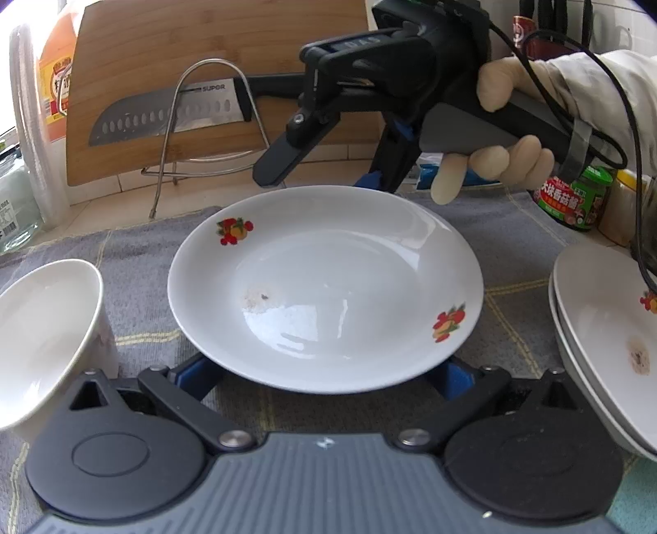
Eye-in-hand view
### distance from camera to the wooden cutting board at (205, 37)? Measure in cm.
23.2 centimetres or so.

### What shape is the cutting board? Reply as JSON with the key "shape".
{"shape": "rectangular"}

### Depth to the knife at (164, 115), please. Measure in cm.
I'd estimate 24.5 centimetres.

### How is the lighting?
Bright, with glare at the upper left

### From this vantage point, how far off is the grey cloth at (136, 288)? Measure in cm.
Roughly 19.5 centimetres from the viewpoint.

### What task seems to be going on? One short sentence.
Someone seems to be handling and stacking dishes with hand-held grippers.

